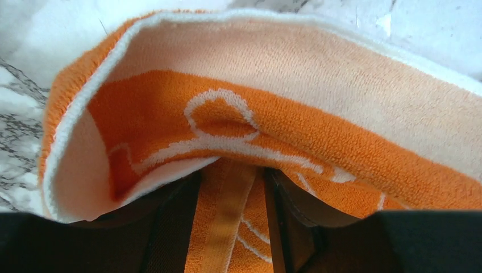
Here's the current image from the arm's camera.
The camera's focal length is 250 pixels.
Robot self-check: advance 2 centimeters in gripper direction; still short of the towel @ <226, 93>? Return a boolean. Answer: false
